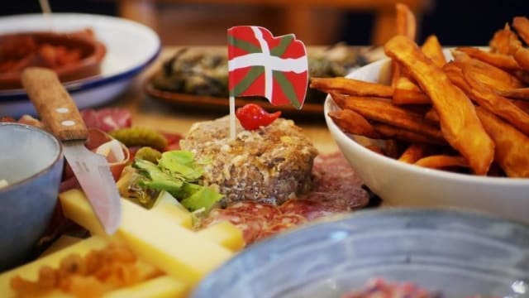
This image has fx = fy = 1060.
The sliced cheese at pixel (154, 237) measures 0.8 inches across.
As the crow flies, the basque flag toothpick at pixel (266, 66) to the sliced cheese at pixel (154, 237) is 4.5 inches.
